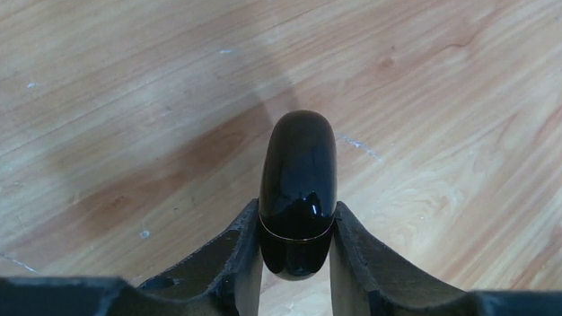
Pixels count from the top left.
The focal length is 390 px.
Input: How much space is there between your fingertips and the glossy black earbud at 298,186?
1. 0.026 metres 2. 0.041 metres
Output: 2.
